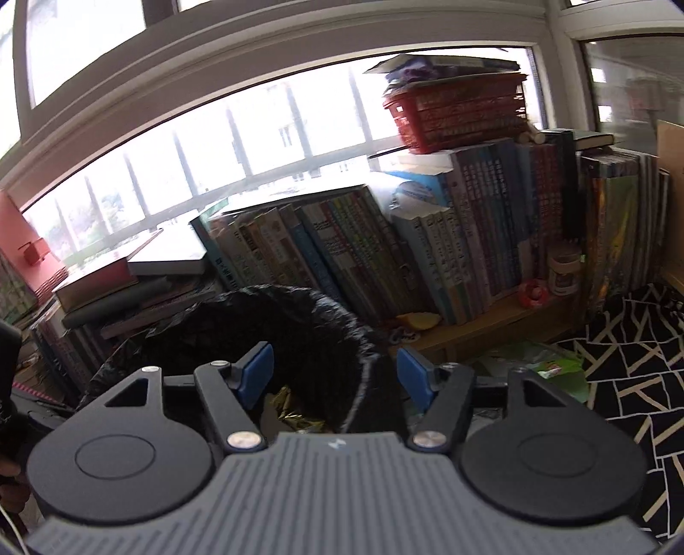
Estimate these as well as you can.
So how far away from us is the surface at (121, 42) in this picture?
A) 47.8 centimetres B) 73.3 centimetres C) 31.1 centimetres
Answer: C
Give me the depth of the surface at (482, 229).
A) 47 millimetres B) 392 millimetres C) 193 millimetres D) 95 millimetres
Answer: B
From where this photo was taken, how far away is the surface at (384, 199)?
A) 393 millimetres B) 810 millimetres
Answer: A
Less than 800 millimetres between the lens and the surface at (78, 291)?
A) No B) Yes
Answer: B
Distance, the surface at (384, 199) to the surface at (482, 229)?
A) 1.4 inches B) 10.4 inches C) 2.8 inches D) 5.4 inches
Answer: D
